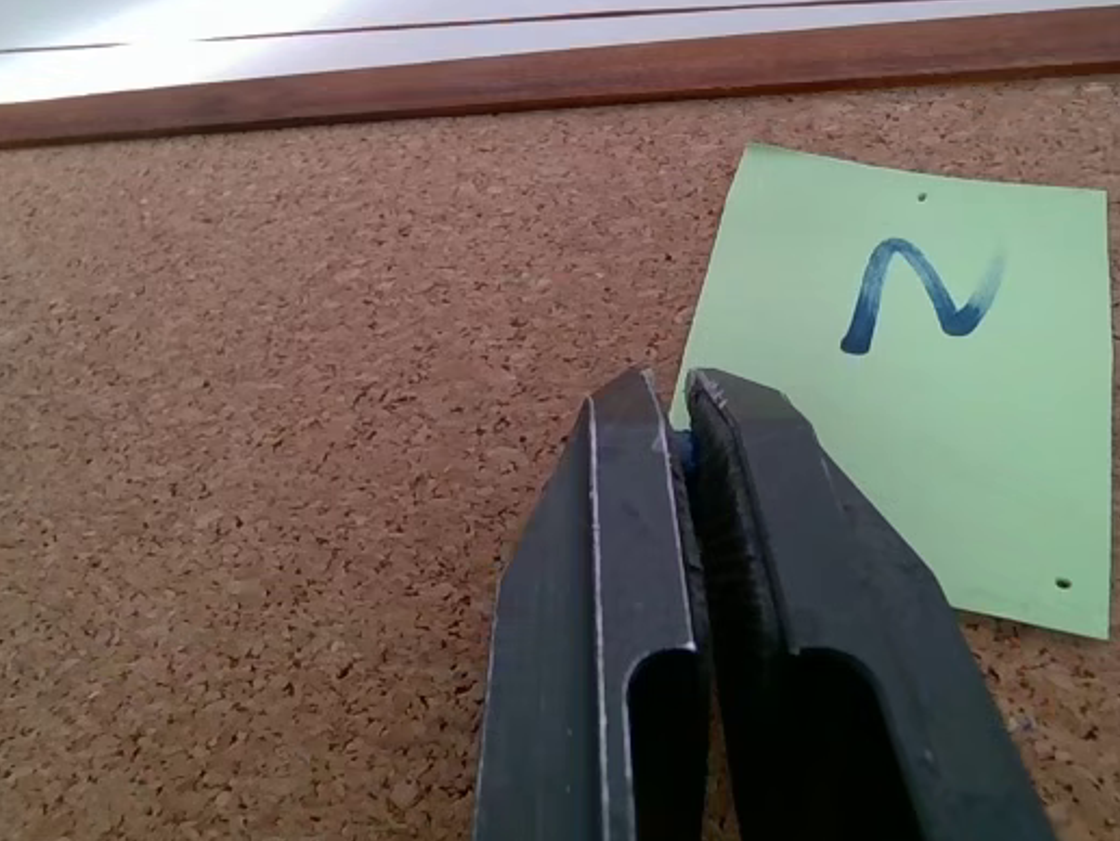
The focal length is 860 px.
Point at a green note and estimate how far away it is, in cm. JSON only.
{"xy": [952, 386], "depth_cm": 11.1}
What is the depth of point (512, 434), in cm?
11.9
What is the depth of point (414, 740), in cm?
9.5
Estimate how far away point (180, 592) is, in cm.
11.3
